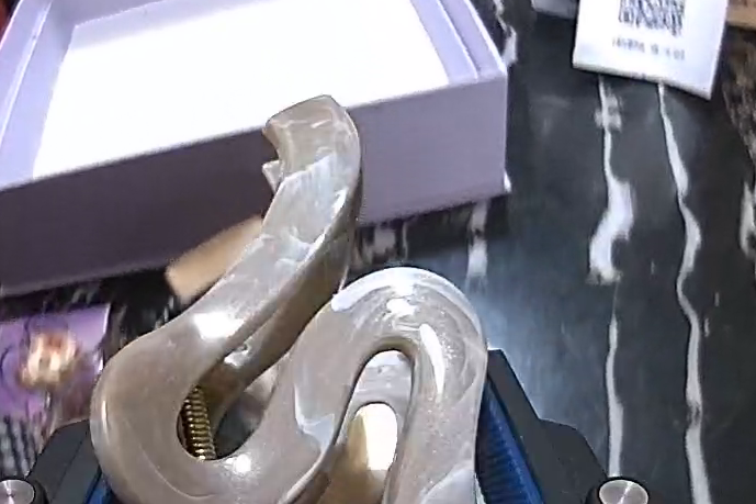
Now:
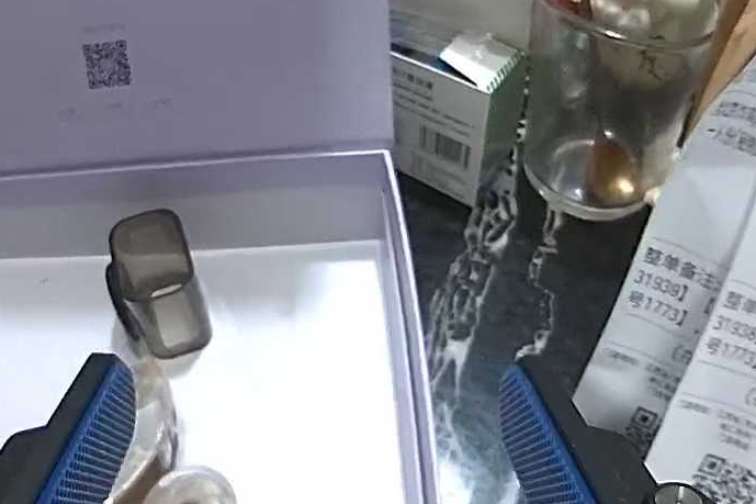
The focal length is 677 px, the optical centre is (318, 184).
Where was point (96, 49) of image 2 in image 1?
out of view
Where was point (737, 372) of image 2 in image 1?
out of view
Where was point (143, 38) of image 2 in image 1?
out of view
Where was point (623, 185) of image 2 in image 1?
out of view
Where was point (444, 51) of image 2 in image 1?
out of view
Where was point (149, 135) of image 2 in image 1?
out of view
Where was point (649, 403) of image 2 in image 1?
out of view
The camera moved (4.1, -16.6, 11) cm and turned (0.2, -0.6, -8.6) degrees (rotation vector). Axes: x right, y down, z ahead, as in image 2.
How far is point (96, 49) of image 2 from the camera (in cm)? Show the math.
Same point in image 1: out of view, so can't triangulate
Depth by eye ≈ 25.3 cm
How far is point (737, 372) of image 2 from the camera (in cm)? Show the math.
Same point in image 1: out of view, so can't triangulate
Depth by eye ≈ 16.5 cm
